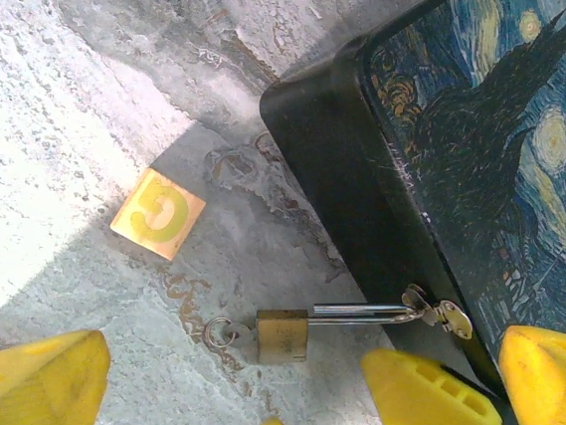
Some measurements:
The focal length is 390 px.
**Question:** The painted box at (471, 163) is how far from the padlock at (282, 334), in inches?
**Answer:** 4.6

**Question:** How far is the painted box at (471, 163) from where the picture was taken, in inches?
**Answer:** 6.1

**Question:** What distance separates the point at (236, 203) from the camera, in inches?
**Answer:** 7.9

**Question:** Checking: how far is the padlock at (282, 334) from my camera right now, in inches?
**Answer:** 7.6

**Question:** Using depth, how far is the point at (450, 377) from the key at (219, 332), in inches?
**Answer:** 4.6

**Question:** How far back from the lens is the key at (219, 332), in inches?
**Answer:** 7.9

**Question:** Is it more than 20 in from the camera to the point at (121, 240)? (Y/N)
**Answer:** N

